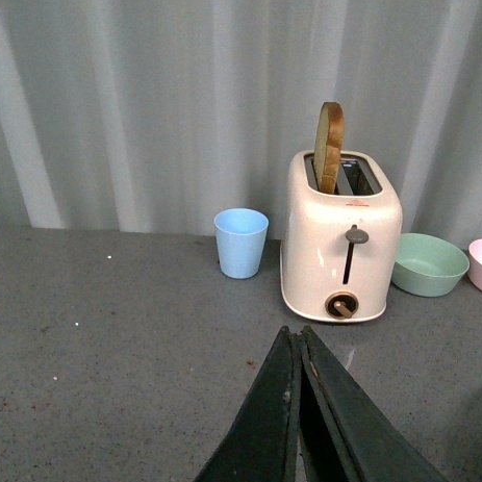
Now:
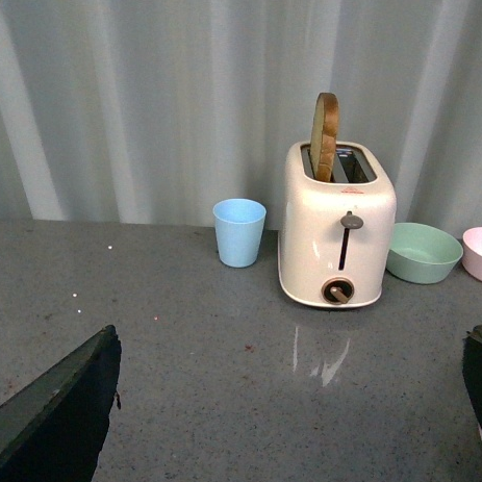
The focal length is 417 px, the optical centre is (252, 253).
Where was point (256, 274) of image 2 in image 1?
[258, 285]
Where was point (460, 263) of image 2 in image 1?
[466, 276]
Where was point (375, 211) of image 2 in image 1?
[380, 225]
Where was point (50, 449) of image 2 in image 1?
on the gripper
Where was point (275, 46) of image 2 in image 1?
[278, 53]
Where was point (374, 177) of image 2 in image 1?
[379, 189]
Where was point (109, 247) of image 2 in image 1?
[109, 256]
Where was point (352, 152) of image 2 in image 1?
[356, 162]
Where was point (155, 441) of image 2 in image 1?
[153, 464]
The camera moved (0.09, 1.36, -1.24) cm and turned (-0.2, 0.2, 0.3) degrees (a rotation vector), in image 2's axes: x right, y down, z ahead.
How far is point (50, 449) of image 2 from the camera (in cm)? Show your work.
Match in image 1: it moves with the camera, so can't triangulate
Estimated depth ≈ 7.0 cm
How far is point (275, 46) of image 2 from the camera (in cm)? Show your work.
Match in image 1: (278, 53)
Lens distortion: small
Without the rotation = (278, 53) rotated by (0.2, -0.2, -0.3) degrees = (276, 51)
Shift in y = 51 - 46 = 5 px, too small to triangulate
Estimated depth ≈ 59.8 cm
